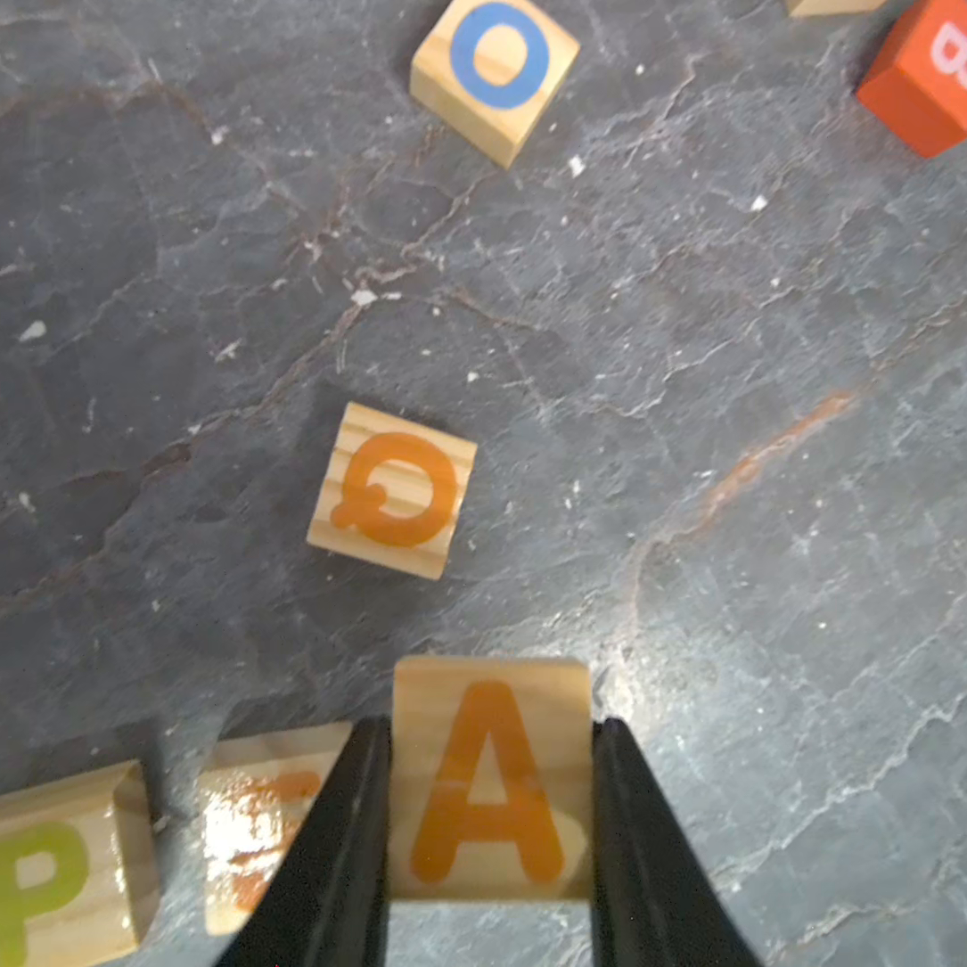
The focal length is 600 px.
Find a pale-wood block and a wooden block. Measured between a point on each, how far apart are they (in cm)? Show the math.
Pale-wood block: at (261, 780), depth ≈ 12.1 cm
Wooden block: at (493, 720), depth ≈ 8.4 cm
Gap across the image ≈ 5.5 cm
Depth gap = 12.1 − 8.4 = 3.7 cm
Total distance = √(gap across the image² + depth gap²) = √(5.5² + 3.7²) = 6.6 cm
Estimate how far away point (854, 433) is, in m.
0.166
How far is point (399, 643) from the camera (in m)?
0.141
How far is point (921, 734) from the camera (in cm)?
16.5
